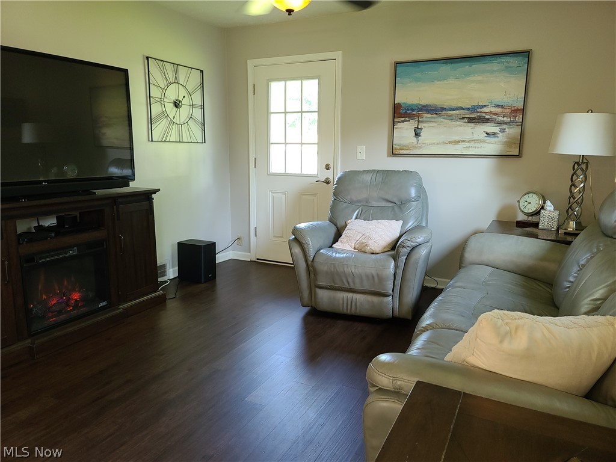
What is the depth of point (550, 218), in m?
3.18
